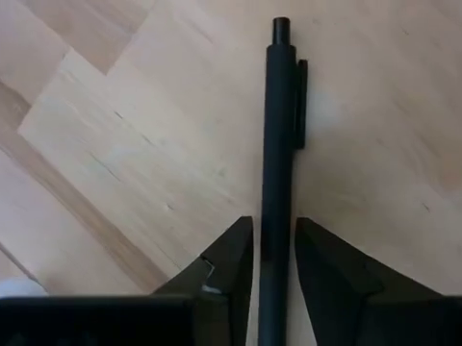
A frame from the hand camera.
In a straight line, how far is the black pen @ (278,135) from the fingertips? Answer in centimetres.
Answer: Measured from the fingertips, the black pen @ (278,135) is 3.4 cm away.
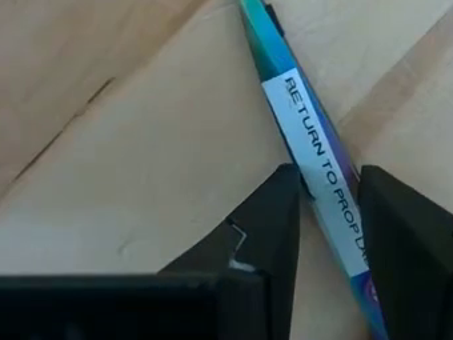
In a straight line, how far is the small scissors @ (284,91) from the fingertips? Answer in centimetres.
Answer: Measured from the fingertips, the small scissors @ (284,91) is 3.1 cm away.
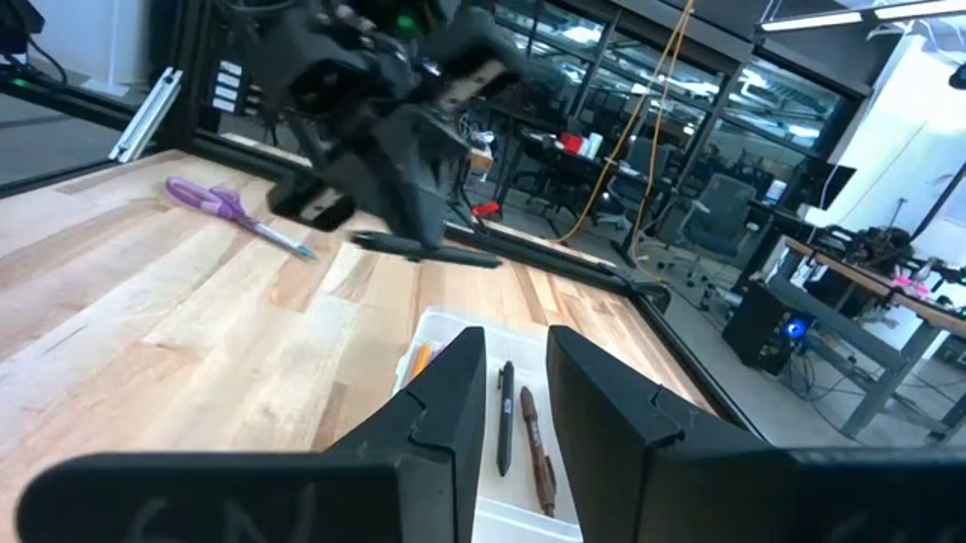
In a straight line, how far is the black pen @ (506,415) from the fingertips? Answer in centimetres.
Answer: Measured from the fingertips, the black pen @ (506,415) is 30.6 cm away.
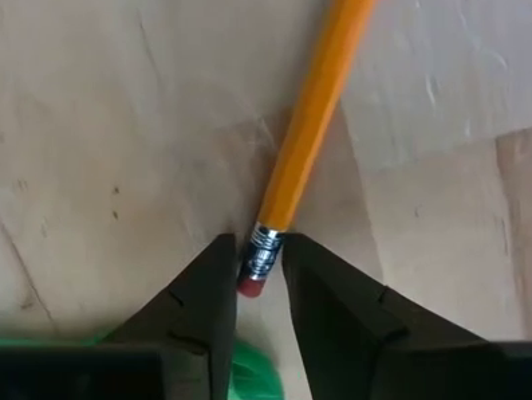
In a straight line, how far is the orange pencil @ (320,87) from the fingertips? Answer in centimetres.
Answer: Measured from the fingertips, the orange pencil @ (320,87) is 4.3 cm away.
